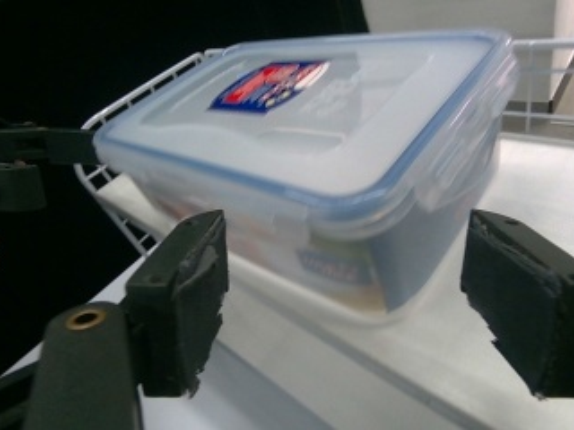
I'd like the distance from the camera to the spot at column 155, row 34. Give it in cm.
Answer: 119.0 cm
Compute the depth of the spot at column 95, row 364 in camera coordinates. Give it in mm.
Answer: 60 mm
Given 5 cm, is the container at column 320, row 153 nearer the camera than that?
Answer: no
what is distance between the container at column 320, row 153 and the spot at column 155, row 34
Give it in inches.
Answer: 49.1 in
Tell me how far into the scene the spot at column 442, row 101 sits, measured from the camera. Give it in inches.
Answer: 5.2 in
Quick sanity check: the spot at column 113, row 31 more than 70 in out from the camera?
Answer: no
